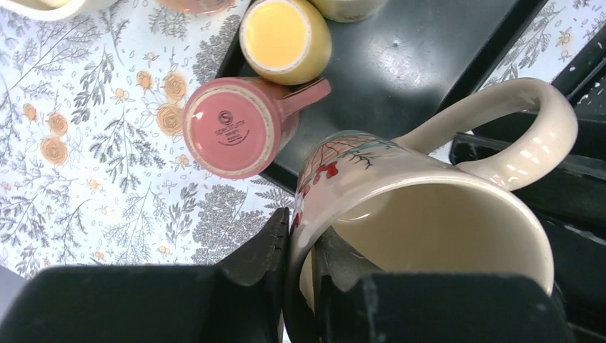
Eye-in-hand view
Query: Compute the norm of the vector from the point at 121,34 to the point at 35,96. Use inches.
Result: approximately 6.0 inches
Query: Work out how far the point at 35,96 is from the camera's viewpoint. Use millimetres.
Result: approximately 392 millimetres
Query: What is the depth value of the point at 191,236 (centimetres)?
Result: approximately 43.1 centimetres
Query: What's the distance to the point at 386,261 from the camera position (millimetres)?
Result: approximately 180 millimetres
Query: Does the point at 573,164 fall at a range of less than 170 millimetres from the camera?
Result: yes
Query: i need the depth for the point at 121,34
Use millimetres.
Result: approximately 354 millimetres
